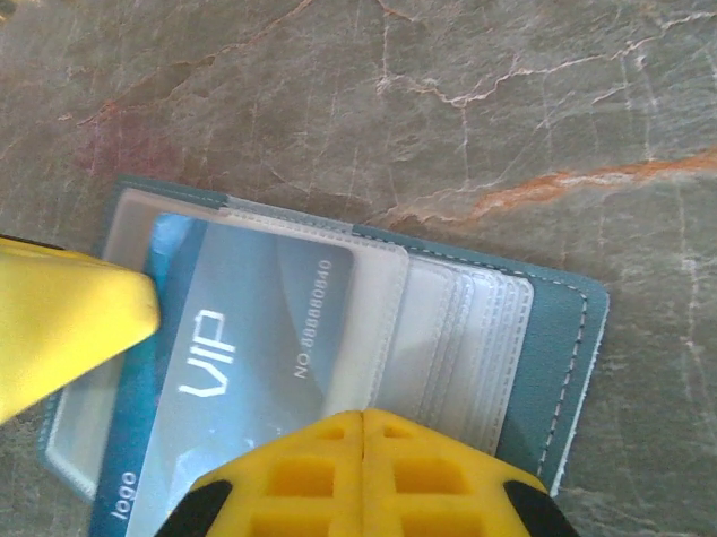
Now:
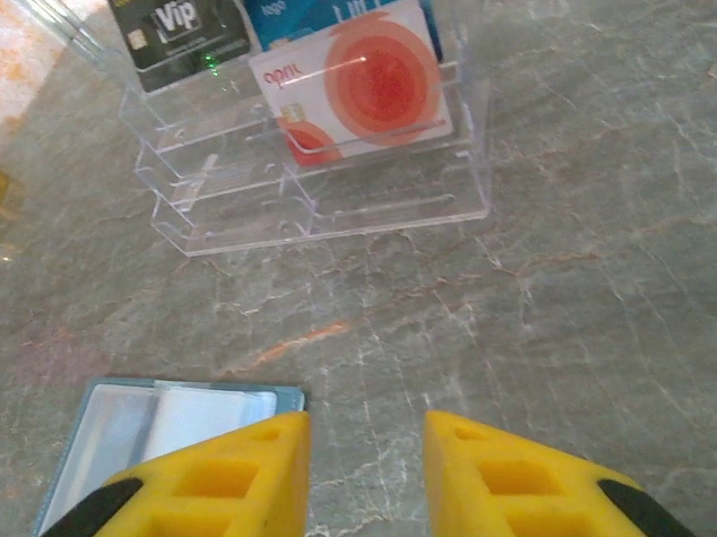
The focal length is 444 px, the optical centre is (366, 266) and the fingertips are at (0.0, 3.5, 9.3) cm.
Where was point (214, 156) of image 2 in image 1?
out of view
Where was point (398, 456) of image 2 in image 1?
out of view
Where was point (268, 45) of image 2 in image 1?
out of view
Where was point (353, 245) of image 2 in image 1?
out of view
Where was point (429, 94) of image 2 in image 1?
out of view
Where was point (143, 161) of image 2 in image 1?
out of view
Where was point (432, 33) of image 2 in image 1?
out of view
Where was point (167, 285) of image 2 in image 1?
[279, 37]
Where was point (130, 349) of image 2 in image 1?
[213, 146]
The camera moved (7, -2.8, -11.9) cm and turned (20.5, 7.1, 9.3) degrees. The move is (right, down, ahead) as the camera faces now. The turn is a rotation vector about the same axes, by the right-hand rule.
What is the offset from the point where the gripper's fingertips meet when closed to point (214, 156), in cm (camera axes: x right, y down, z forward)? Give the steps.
Same point in image 1: out of view, so can't triangulate
Estimated depth ≈ 26.0 cm
Right of the camera = (x − centre x) × depth / focal length = (214 − 366) × 26.0 / 444 = -8.9 cm
Down from the camera = (y − centre y) × depth / focal length = (156 − 266) × 26.0 / 444 = -6.4 cm
Offset = (right, down, depth) − fingertips = (-8.9, -6.4, 26.0) − (0.0, 3.5, 9.3) = (-8.9, -9.9, 16.7) cm
Between the fingers? no
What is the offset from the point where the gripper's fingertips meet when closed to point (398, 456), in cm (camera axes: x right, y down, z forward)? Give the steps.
Same point in image 1: out of view, so can't triangulate
Estimated depth ≈ 17.1 cm
Right of the camera = (x − centre x) × depth / focal length = (398 − 366) × 17.1 / 444 = 1.2 cm
Down from the camera = (y − centre y) × depth / focal length = (456 − 266) × 17.1 / 444 = 7.3 cm
Offset = (right, down, depth) − fingertips = (1.2, 7.3, 17.1) − (0.0, 3.5, 9.3) = (1.2, 3.8, 7.8) cm
Between the fingers? no
